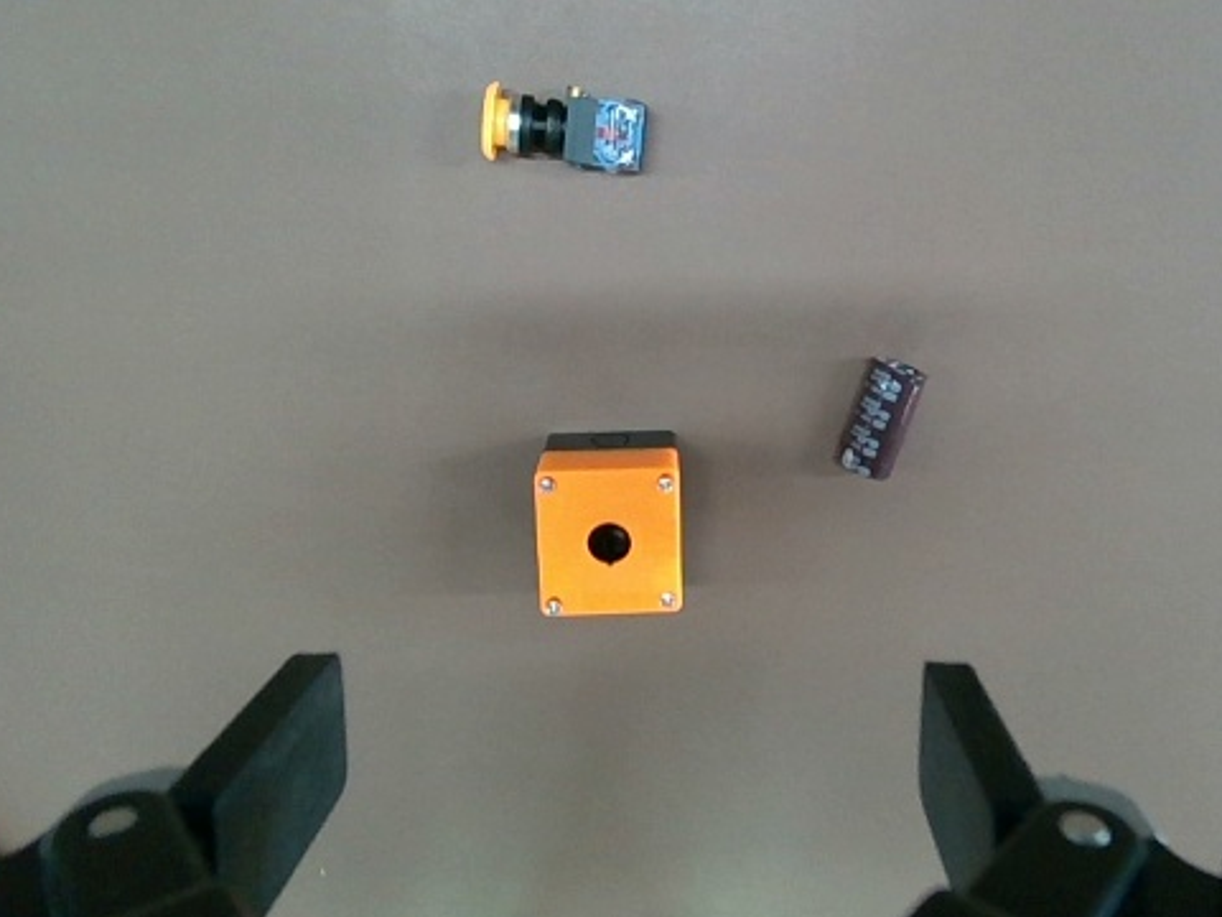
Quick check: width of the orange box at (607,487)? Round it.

7 cm.

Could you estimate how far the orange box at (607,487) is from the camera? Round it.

49 cm.

